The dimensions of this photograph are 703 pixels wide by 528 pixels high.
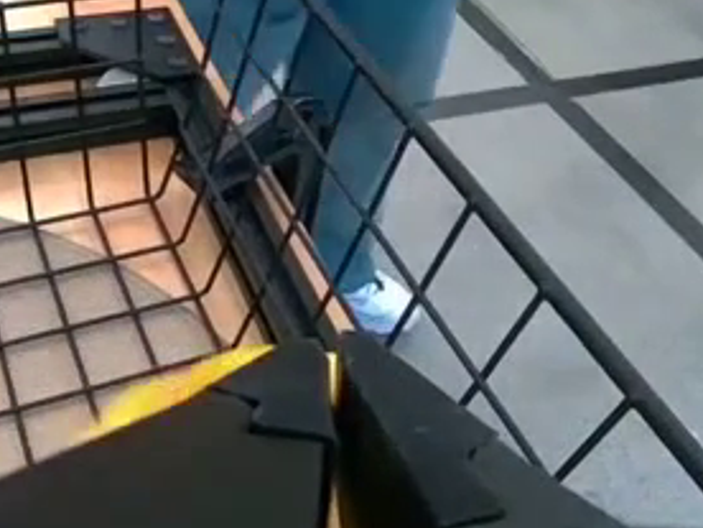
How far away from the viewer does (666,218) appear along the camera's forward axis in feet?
5.960

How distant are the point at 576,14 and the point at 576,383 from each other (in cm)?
133.5

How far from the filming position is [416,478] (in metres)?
0.069

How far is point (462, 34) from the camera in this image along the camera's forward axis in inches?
87.45

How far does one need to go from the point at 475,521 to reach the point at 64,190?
0.328 metres

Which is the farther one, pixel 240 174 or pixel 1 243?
pixel 240 174

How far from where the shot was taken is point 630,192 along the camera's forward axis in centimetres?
186.0

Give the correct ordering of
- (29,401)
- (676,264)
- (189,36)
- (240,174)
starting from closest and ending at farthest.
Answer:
(29,401) → (240,174) → (189,36) → (676,264)

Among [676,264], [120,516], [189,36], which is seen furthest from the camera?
[676,264]

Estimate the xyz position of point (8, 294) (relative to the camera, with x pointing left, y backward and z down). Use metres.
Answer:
(0.136, -0.308, 0.012)

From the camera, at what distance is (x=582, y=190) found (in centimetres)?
183.8

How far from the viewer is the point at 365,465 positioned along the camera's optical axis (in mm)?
81

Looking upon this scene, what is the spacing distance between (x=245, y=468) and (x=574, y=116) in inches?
81.32

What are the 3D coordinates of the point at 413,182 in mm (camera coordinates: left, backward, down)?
(-120, -1729, -169)

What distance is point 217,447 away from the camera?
0.069 meters

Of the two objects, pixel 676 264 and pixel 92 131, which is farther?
pixel 676 264

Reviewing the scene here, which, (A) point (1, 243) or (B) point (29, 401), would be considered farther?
(A) point (1, 243)

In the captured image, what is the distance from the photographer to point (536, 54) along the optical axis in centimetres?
219.7

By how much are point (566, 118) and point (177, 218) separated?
178.5 cm

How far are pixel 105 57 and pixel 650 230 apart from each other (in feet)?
5.139

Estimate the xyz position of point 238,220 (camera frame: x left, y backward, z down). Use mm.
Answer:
(49, -341, -18)

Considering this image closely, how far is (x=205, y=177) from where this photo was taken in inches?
12.77

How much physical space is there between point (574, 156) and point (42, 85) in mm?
1661
